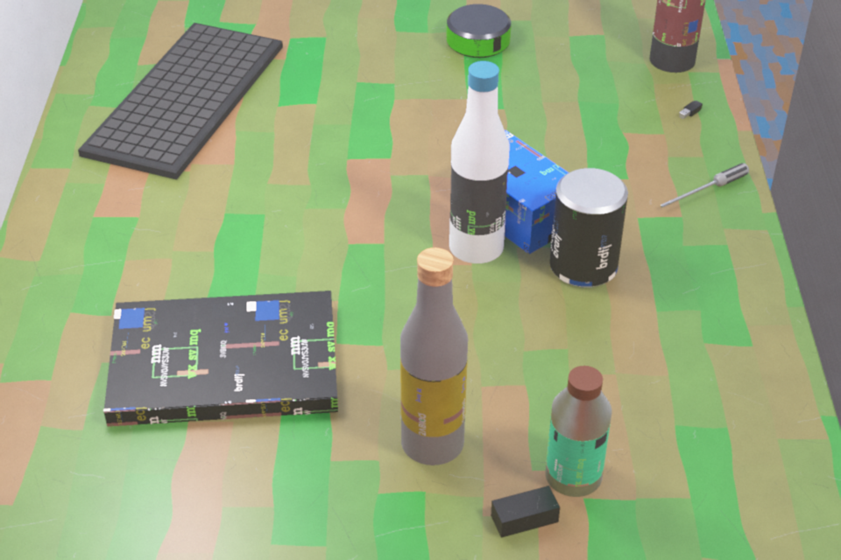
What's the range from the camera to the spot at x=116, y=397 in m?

1.3

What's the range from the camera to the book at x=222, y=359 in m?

1.3

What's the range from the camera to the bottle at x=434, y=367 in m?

1.2

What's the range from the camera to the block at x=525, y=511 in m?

1.2

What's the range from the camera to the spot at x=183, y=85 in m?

1.7

